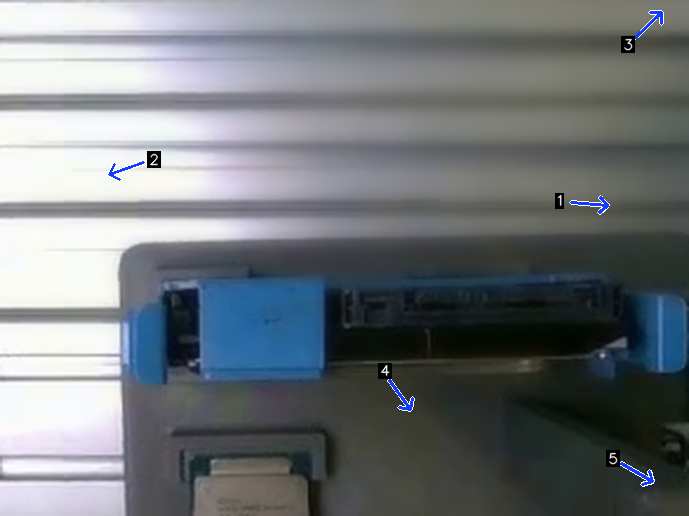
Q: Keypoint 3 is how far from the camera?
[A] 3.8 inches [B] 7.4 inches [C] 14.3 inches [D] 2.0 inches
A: [C]
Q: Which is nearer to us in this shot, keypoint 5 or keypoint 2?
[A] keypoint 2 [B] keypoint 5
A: [B]
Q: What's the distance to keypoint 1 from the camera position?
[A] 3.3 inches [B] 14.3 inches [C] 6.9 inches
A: [B]
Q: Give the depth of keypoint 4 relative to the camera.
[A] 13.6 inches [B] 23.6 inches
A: [A]
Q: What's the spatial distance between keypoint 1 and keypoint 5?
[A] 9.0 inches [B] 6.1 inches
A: [B]
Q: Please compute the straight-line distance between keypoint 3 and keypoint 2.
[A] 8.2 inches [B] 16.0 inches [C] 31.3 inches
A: [A]
